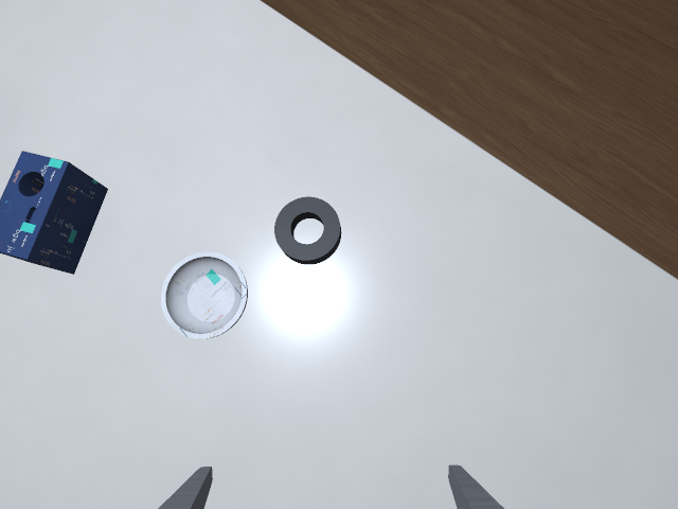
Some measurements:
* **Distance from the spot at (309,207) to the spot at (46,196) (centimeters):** 23.8
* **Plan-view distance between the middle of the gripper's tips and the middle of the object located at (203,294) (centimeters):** 17.0
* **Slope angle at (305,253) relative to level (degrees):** 2
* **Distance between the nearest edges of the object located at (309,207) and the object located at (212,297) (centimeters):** 4.2
